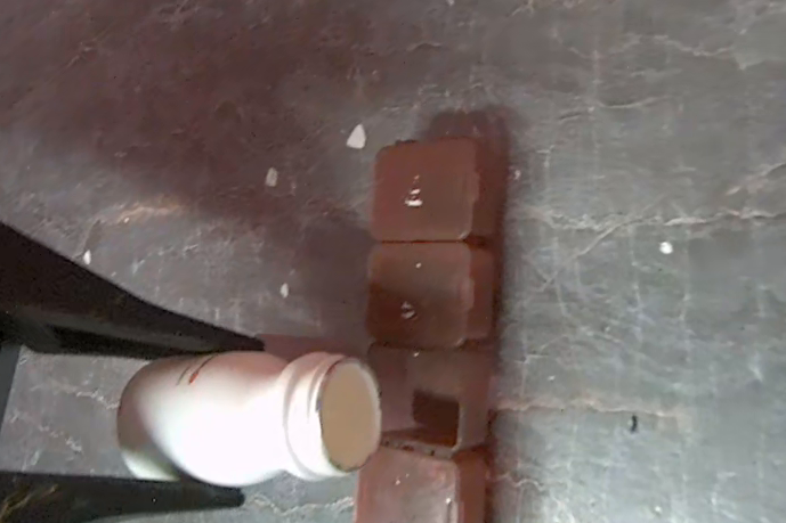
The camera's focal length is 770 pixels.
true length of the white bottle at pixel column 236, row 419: 74 mm
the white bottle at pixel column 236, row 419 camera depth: 195 mm
